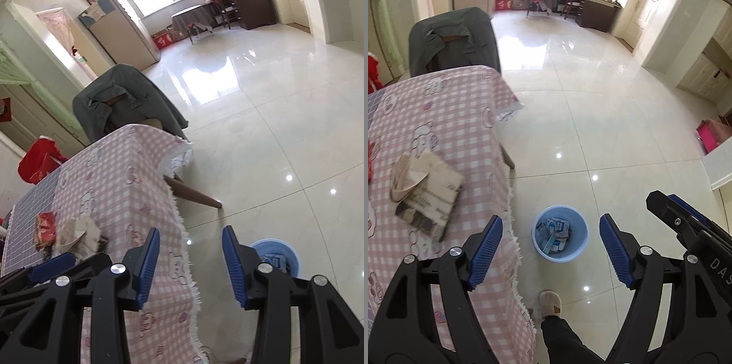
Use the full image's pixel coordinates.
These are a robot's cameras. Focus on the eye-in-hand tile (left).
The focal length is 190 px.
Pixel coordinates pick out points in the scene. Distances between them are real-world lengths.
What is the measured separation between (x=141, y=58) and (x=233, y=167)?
3.145 meters

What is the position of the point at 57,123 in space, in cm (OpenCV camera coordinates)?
(-165.1, -77.8, 205.8)

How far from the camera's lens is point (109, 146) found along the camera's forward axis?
0.516 m

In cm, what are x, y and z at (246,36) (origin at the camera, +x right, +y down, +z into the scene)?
(102.2, -237.5, 229.2)

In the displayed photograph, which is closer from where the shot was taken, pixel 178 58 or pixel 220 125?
pixel 220 125

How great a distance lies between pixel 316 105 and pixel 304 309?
5.096ft

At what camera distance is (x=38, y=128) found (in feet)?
6.364

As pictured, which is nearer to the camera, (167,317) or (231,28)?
(167,317)

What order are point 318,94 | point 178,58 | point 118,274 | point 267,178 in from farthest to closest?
point 178,58 → point 318,94 → point 267,178 → point 118,274

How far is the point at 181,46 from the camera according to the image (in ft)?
10.524

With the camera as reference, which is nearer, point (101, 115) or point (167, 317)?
point (167, 317)

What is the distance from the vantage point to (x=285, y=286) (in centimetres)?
6.2

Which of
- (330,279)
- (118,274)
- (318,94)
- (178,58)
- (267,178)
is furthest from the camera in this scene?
(178,58)

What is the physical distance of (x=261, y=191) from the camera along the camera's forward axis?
999 millimetres

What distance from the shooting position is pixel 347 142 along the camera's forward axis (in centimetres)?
85.1

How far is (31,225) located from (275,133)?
1.450m

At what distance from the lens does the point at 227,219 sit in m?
1.012

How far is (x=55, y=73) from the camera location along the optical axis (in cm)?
161.4

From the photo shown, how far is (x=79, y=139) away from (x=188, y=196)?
88.43 inches

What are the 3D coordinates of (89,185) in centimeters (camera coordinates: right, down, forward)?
(-24.7, 0.7, 46.9)

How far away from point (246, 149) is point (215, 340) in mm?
1140

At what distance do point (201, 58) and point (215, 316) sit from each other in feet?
9.746

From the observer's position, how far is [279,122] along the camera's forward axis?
1.175m
